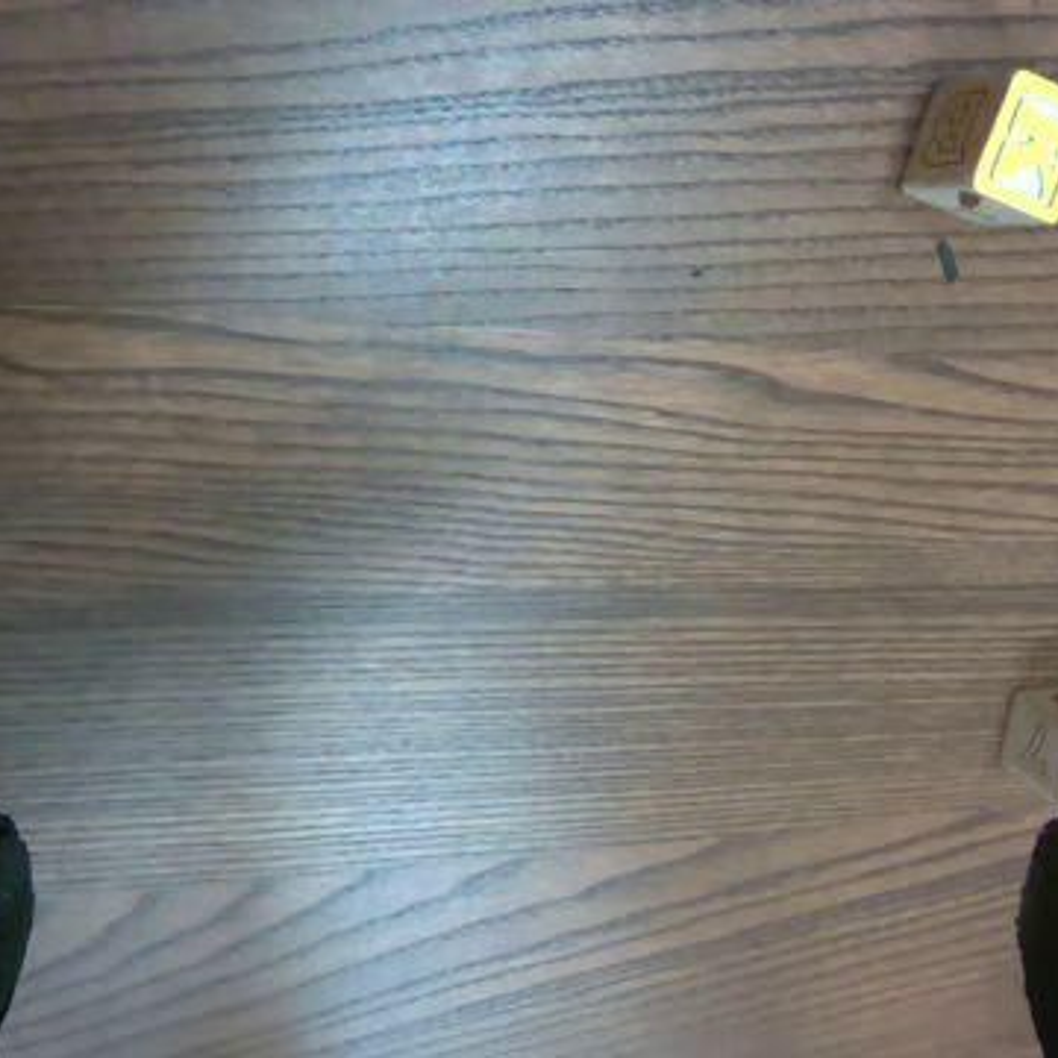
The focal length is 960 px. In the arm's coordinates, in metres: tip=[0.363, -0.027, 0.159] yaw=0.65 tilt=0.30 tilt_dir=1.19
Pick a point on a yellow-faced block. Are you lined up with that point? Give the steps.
Yellow-faced block: pixel (1009, 130)
Going straight down, the gripper lands at: (346, 473)
Gap right in the picture ~ 0.162 m
Gap up in the picture ~ 0.088 m
Picture right, in the arm's axes = (cos(yaw), sin(yaw)) = (cos(0.65), sin(0.65)) = (0.796, 0.605)
Picture up, in the arm's axes = (-sin(yaw), cos(yaw)) = (-0.605, 0.796)
Move = gap right * picture right + gap up * picture up = 0.162 * (0.796, 0.605) + 0.088 * (-0.605, 0.796) = (0.076, 0.168) m
Goal = tip + move = (0.363, -0.027) + (0.076, 0.168) = (0.439, 0.141) m
Distance to move = sqrt(0.076**2 + 0.168**2) = 0.184 m
Lined up (within 0.02 m)? 0.184 >= 0.02, so no
